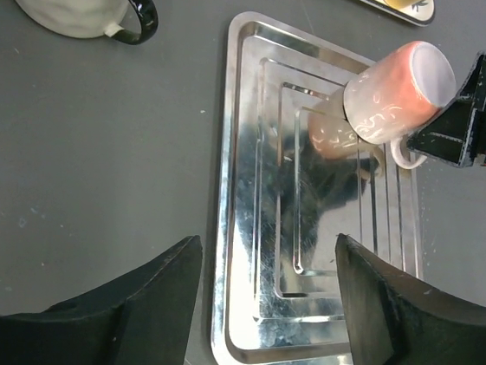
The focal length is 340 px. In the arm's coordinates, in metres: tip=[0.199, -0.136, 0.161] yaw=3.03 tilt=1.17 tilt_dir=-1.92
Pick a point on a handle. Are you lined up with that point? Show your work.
Handle: pixel (145, 4)
Where the gripper would land if it went straight down: (180, 261)
Error right in the picture ≈ -0.054 m
Error up in the picture ≈ 0.163 m
Picture right, in the arm's axes = (cos(yaw), sin(yaw)) = (cos(3.03), sin(3.03)) = (-0.994, 0.111)
Picture up, in the arm's axes = (-sin(yaw), cos(yaw)) = (-0.111, -0.994)
Move = error right × picture right + error up × picture up = -0.054 × (-0.994, 0.111) + 0.163 × (-0.111, -0.994) = (0.036, -0.168) m
New position = tip + move = (0.199, -0.136) + (0.036, -0.168) = (0.235, -0.304) m
Length of the move = √(0.036² + (-0.168)²) = 0.172 m
Lined up (within 0.02 m)? 0.172 ≥ 0.02, so no
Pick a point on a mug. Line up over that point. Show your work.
Mug: pixel (73, 14)
Where the gripper would land if it went straight down: (180, 261)
Error right in the picture ≈ -0.098 m
Error up in the picture ≈ 0.167 m
Picture right, in the arm's axes = (cos(yaw), sin(yaw)) = (cos(3.03), sin(3.03)) = (-0.994, 0.111)
Picture up, in the arm's axes = (-sin(yaw), cos(yaw)) = (-0.111, -0.994)
Move = error right × picture right + error up × picture up = -0.098 × (-0.994, 0.111) + 0.167 × (-0.111, -0.994) = (0.079, -0.177) m
New position = tip + move = (0.199, -0.136) + (0.079, -0.177) = (0.278, -0.313) m
Length of the move = √(0.079² + (-0.177)²) = 0.194 m
Lined up already (within 0.02 m)? 0.194 ≥ 0.02, so no
